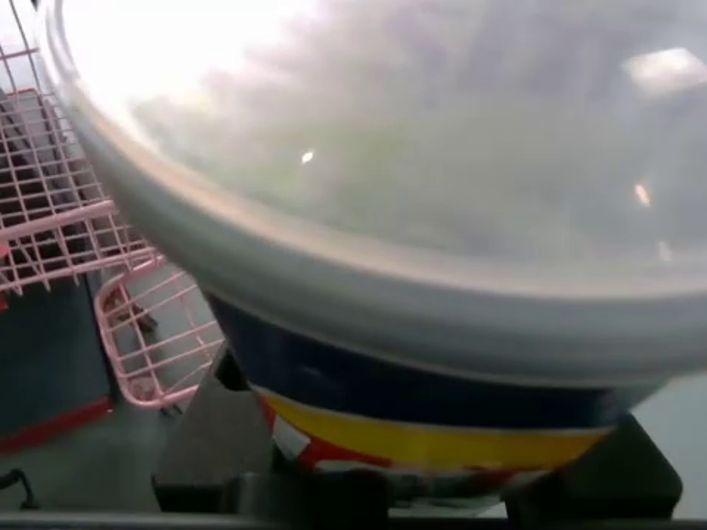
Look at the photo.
Prompt: What distance separates point (196, 329) from the camera? Answer in a sentence.
Response: The camera sees point (196, 329) at a depth of 1020mm.

Prompt: Which one is closer to the lens, point (152, 299) or point (9, 349), in this image? Answer in a sentence.
Response: Of point (152, 299) and point (9, 349), the one in front from the camera's view is point (9, 349).

Prompt: distance camera point (109, 468)
Answer in a sentence.
Response: In this image, the depth of point (109, 468) is roughly 952mm.

Prompt: How far does point (148, 415) lie from the point of view of this shot? Answer in a sentence.
Response: Point (148, 415) lies at roughly 997mm from the camera.

Prompt: From the camera, how far is point (148, 284)? Answer in a sentence.
Response: The distance from the camera to point (148, 284) is 1076mm.

Prompt: If I'm looking through this camera, how far away is point (174, 324)? Answer in a sentence.
Response: The estimated depth of point (174, 324) from the camera is 1029mm.

